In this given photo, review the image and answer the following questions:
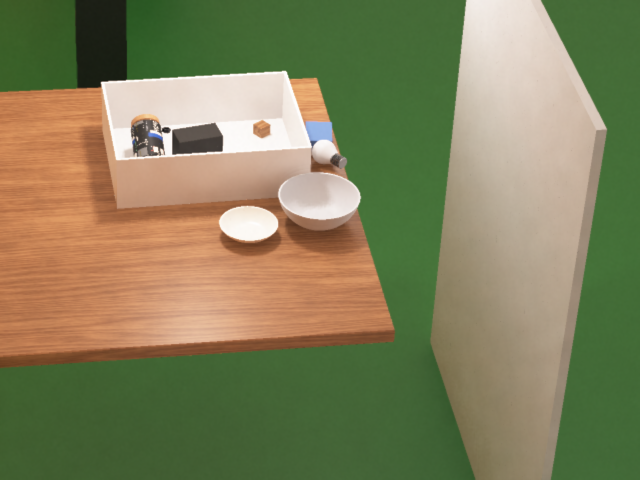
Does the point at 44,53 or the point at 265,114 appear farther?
the point at 44,53

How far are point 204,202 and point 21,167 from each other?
0.402m

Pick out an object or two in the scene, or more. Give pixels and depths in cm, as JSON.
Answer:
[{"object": "bowl", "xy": [319, 200], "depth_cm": 404.5}, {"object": "block", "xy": [261, 129], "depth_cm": 422.3}]

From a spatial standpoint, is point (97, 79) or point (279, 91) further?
point (97, 79)

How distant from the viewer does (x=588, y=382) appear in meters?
4.900

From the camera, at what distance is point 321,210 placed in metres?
4.029

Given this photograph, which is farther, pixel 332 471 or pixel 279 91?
pixel 332 471

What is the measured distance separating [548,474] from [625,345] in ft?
3.561

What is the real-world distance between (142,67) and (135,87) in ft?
6.055

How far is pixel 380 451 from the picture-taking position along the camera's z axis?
15.274 feet

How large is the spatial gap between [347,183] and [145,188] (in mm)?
414

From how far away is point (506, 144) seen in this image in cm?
414.0

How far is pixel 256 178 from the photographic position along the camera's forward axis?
4027 mm

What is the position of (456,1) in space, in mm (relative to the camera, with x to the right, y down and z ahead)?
(450, -786, 6452)

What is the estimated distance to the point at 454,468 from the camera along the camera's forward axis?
4.620 m

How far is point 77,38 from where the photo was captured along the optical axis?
5373mm

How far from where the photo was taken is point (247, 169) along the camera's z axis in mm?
4010

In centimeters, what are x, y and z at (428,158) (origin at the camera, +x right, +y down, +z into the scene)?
(31.5, -23.7, 568.6)
